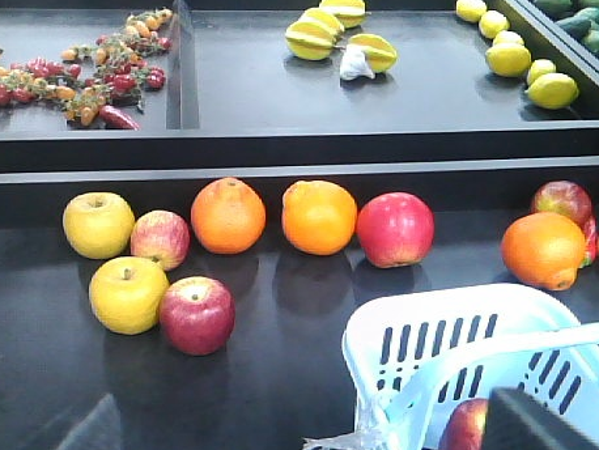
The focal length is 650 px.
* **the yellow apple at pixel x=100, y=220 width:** 77 millimetres
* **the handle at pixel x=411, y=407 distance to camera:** 412 millimetres
